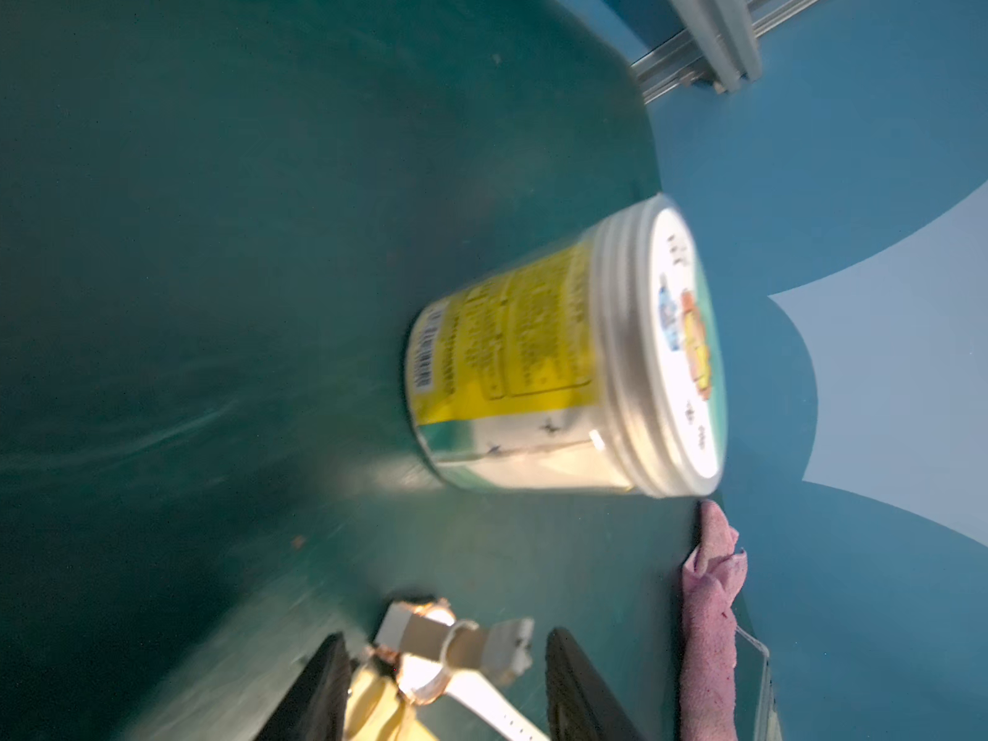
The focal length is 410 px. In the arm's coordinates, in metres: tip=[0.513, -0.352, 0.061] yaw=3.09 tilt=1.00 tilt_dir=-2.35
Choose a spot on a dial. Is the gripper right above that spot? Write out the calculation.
Dial: at (422, 683)
Spot straight below the gripper: (339, 605)
Error right in the picture ~ 0.029 m
Error up in the picture ~ -0.027 m
Picture right, in the arm's axes = (cos(yaw), sin(yaw)) = (cos(3.09), sin(3.09)) = (-0.999, 0.052)
Picture up, in the arm's axes = (-sin(yaw), cos(yaw)) = (-0.052, -0.999)
Move = error right * picture right + error up * picture up = 0.029 * (-0.999, 0.052) + (-0.027) * (-0.052, -0.999) = (-0.028, 0.028) m
Target = tip + move = (0.513, -0.352) + (-0.028, 0.028) = (0.485, -0.324) m
Length of the move = sqrt((-0.028)**2 + 0.028**2) = 0.040 m
Lined up (within 0.02 m)? 0.040 >= 0.02, so no
